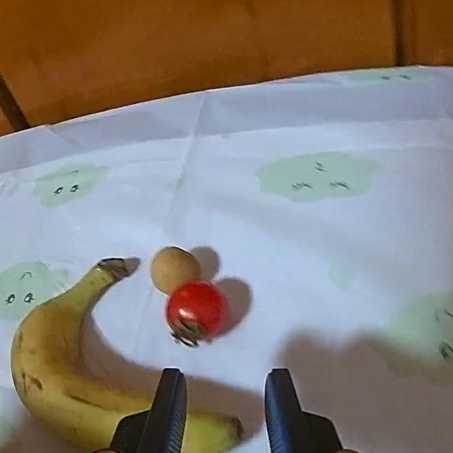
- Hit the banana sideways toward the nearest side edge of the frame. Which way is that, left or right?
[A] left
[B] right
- A
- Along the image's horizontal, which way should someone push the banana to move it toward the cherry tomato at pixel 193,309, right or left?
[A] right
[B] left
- A
